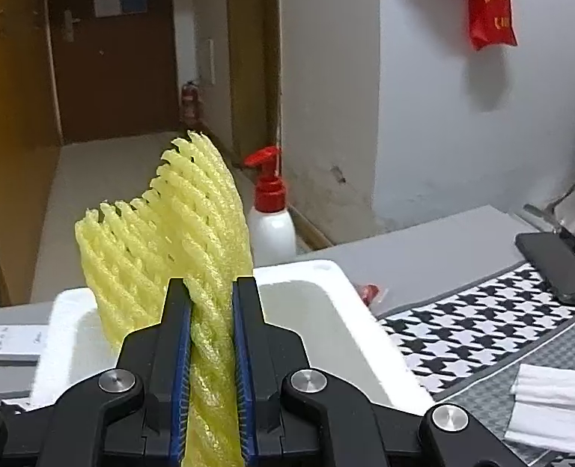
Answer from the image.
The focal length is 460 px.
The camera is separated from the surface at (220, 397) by 0.106 meters.
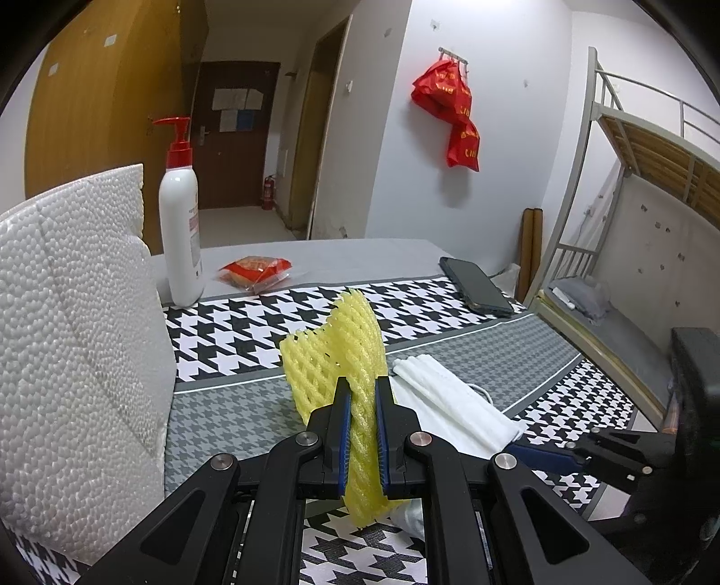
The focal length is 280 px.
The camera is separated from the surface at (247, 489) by 0.062 meters.
